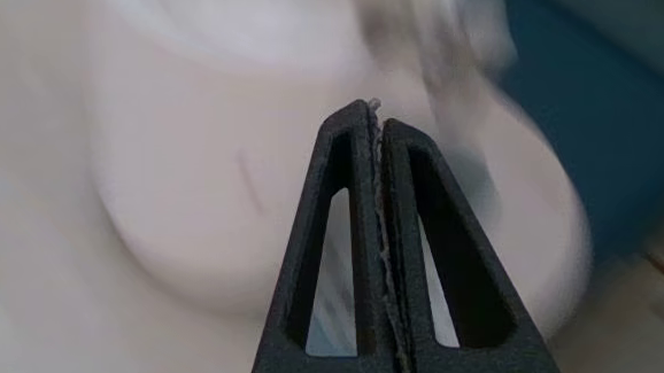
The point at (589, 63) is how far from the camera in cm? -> roughly 129.5 cm
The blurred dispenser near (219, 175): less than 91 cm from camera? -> yes
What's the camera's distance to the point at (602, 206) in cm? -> roughly 109.1 cm
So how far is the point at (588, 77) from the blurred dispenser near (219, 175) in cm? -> roughly 98.7 cm
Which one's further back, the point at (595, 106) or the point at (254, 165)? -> the point at (595, 106)
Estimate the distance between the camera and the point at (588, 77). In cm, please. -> roughly 126.7 cm
